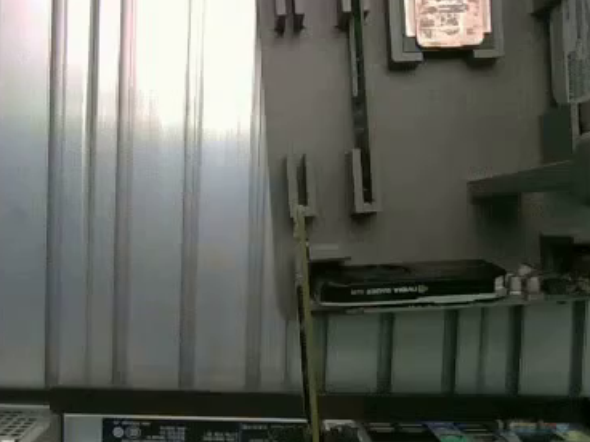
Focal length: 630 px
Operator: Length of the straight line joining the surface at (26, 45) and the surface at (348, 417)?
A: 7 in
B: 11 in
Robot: B: 11 in
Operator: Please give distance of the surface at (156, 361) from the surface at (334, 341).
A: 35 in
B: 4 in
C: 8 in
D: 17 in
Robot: B: 4 in
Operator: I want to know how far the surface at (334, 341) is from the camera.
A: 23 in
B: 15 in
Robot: B: 15 in
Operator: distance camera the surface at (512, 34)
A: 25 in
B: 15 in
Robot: B: 15 in
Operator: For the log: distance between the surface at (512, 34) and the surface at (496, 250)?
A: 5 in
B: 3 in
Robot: A: 5 in
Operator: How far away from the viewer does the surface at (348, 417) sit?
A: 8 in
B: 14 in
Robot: B: 14 in
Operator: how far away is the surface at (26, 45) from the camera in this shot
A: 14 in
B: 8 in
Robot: A: 14 in
